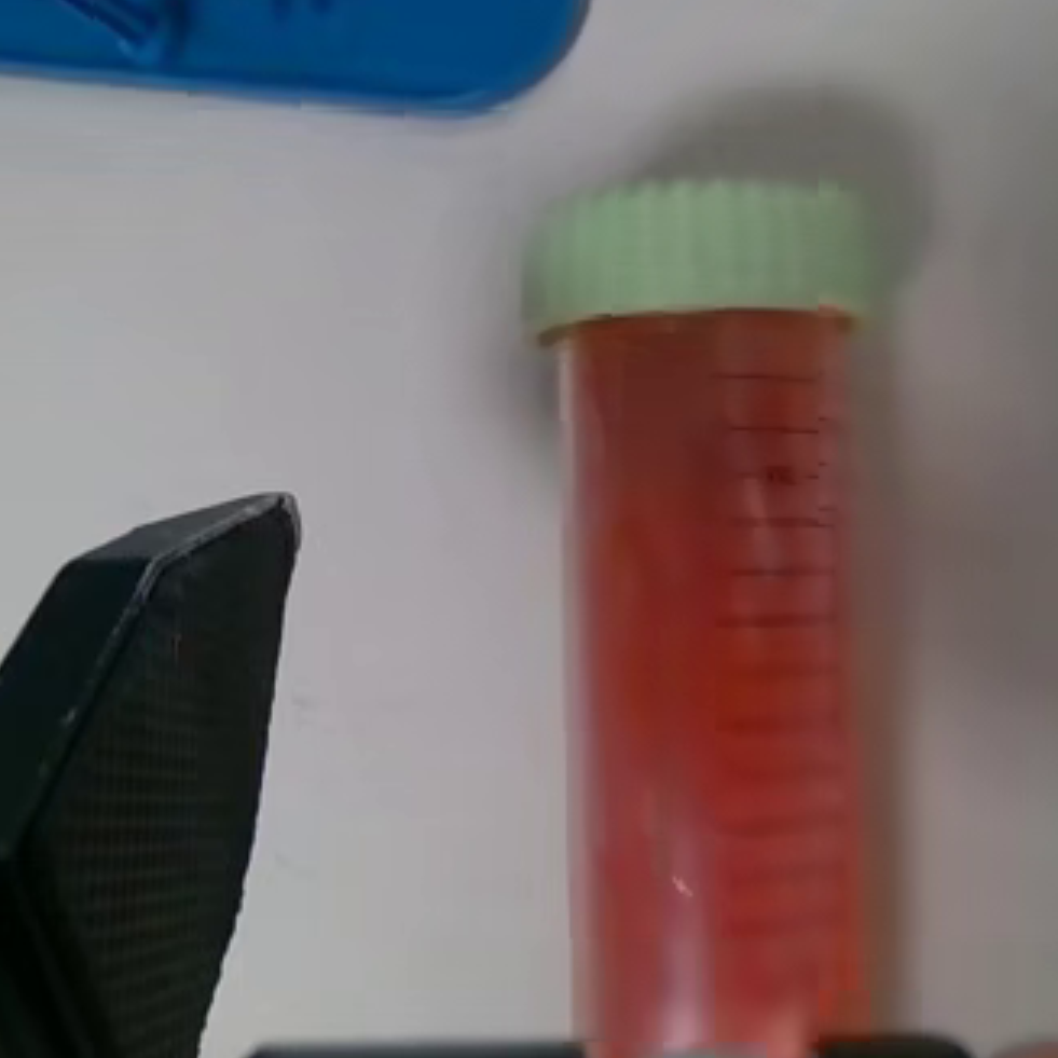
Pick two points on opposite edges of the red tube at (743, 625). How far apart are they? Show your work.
Actual span ≈ 2.8 cm
Edge pixels: (567, 629), (855, 624)
Apparent span = sqrt((855 - 567)^2 + (629 - 624)^2) = 288 px
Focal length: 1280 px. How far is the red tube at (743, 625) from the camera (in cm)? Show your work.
Distance from the camera = focal length * actual span / apparent span = 1280 * 2.8 / 288 = 12.4 cm
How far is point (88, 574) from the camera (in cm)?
7.7
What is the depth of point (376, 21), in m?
0.148
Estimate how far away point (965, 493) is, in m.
0.134
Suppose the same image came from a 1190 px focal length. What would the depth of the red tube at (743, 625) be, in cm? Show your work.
Distance from the camera = focal length * actual span / apparent span = 1190 * 2.8 / 288 = 11.6 cm
